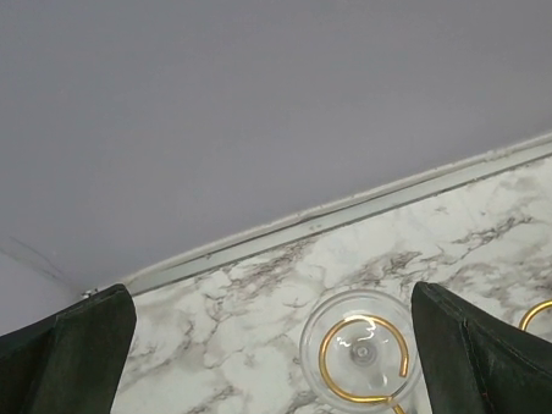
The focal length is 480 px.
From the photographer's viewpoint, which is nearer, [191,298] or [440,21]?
[440,21]

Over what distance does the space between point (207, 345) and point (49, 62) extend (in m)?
0.374

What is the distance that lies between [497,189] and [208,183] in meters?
0.371

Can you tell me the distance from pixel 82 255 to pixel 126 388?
7.30 inches

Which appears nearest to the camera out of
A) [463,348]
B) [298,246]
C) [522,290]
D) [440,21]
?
[463,348]

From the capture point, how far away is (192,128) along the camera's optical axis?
50.5cm

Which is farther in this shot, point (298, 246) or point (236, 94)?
point (298, 246)

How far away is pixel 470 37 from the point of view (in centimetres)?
48.3

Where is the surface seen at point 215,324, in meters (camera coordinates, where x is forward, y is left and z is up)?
(0.624, 0.079, -0.154)

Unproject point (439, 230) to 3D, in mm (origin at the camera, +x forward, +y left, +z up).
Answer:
(606, -210, -30)

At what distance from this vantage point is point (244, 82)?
1.539 ft

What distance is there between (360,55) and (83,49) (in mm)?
251

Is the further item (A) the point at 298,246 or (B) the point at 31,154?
(A) the point at 298,246

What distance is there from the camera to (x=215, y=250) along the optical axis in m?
0.683

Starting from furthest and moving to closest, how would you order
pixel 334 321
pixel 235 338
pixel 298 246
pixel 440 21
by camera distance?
pixel 298 246 > pixel 235 338 > pixel 440 21 > pixel 334 321

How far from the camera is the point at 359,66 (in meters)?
0.484

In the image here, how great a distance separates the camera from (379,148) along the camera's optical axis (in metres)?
0.599

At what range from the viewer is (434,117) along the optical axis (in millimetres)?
573

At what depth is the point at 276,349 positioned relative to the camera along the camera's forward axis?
0.585 m

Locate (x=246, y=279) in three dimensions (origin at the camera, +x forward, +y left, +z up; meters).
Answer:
(0.646, 0.040, -0.098)

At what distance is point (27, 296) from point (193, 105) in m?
0.339

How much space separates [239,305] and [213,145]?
0.220 m

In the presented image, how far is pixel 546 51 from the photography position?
522 millimetres
